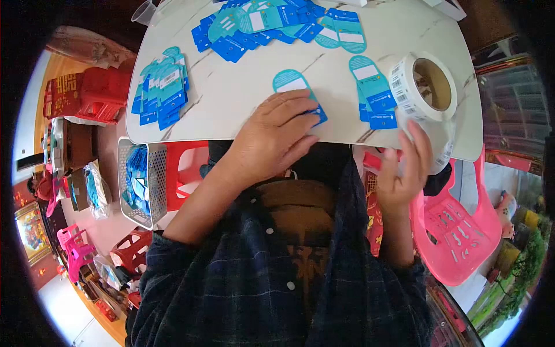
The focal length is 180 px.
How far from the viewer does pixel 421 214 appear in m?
0.464

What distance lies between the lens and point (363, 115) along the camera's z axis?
22.6 centimetres

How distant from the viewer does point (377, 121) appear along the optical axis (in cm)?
22.4

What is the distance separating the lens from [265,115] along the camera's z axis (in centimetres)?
19.7

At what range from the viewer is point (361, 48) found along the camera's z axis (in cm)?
20.6

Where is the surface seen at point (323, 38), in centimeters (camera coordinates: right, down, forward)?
(5.7, -21.2, 20.8)

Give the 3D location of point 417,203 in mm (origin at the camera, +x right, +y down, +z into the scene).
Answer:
(422, 83, 449)

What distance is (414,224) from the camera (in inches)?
18.69

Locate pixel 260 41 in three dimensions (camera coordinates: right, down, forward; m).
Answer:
(-0.039, -0.207, 0.213)

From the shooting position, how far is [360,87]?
0.717ft

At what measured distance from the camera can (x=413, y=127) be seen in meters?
0.179

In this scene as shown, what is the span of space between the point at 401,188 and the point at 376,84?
0.156 meters

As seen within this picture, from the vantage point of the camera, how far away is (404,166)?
7.29 inches
